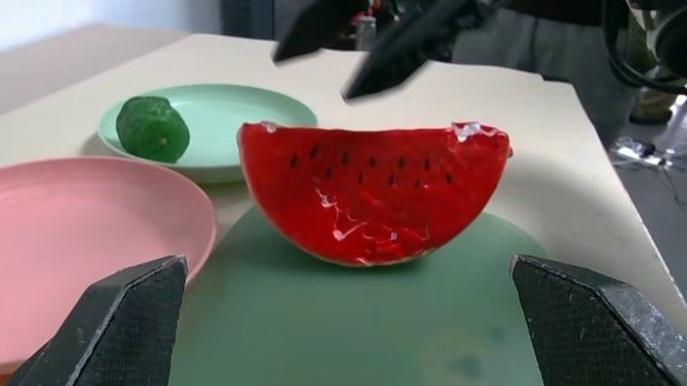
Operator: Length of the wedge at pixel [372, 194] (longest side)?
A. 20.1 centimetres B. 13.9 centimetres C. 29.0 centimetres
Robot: B.
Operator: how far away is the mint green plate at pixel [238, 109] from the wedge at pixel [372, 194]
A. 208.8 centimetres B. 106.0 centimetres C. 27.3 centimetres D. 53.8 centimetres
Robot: C.
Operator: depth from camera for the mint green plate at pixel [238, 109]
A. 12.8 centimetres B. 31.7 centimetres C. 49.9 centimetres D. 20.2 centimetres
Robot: C.
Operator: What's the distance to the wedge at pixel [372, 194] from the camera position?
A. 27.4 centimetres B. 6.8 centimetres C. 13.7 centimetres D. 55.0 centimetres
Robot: A.
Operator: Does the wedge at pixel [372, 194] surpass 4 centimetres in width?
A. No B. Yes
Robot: B.
